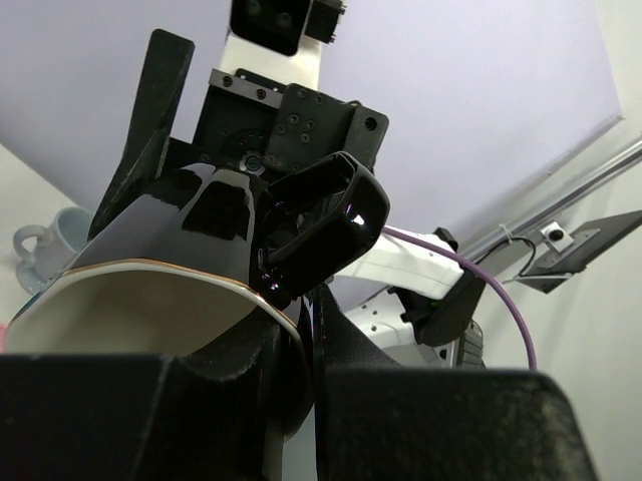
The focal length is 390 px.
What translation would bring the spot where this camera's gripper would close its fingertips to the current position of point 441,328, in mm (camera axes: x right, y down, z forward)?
(157, 88, 335)

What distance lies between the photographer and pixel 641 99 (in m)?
0.760

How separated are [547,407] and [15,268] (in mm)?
587

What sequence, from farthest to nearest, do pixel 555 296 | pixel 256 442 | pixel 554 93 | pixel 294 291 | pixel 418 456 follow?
1. pixel 555 296
2. pixel 554 93
3. pixel 294 291
4. pixel 256 442
5. pixel 418 456

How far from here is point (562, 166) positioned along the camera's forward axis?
79.5 cm

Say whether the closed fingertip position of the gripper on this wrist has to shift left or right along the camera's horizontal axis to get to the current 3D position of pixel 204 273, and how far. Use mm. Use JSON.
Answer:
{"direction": "left", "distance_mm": 20}

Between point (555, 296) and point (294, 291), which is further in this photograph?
point (555, 296)

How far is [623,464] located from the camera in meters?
1.514

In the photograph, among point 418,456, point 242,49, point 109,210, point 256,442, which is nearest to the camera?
point 418,456

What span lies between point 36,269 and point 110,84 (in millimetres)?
301

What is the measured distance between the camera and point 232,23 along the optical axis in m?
0.223

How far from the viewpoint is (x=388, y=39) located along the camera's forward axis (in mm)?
631

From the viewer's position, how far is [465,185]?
0.780m

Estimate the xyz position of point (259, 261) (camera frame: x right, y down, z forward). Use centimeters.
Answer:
(-1.6, 0.5, 10.5)

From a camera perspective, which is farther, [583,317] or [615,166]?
[583,317]

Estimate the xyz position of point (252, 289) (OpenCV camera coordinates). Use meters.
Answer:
(-0.016, 0.011, 0.094)

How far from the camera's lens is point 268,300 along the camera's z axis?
9.8 centimetres

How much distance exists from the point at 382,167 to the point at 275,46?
52.7cm

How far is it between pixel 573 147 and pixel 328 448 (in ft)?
3.044

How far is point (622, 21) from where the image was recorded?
0.682 m

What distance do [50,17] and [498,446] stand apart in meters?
0.720

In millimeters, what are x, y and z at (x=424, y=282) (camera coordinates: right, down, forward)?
(118, 44, 441)

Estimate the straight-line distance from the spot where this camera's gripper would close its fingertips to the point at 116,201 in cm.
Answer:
8.6

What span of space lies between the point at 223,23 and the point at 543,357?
120.2 cm

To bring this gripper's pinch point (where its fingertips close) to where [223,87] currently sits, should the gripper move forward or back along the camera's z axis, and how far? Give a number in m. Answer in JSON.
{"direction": "forward", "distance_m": 0.069}

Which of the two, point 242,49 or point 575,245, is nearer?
point 242,49

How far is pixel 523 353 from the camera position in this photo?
44.73 inches
